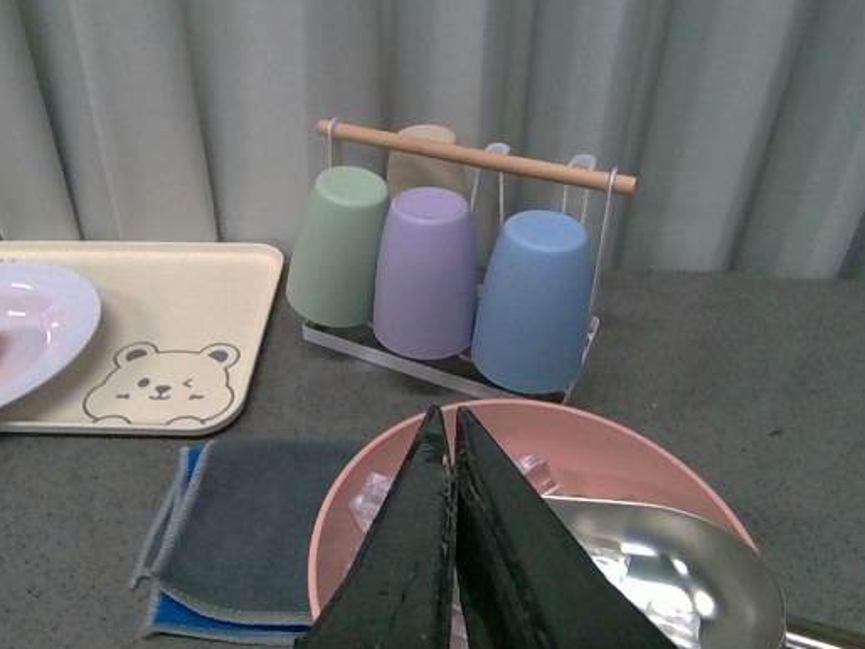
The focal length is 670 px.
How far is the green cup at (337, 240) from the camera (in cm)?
51.1
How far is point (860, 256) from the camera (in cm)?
68.9
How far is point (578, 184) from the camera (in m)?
0.463
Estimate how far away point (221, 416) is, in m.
0.506
